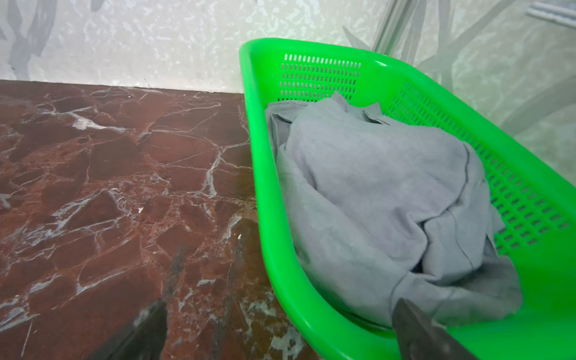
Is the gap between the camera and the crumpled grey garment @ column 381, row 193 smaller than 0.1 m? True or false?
false
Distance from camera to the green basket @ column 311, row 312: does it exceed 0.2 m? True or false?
false
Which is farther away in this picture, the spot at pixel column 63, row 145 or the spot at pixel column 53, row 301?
the spot at pixel column 63, row 145
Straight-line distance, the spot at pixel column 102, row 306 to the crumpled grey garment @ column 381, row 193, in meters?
0.256 m
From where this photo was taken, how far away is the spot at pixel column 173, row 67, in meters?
0.392 m
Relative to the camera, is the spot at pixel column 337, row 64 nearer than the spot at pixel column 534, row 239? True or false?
false
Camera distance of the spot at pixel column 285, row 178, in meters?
0.183 m
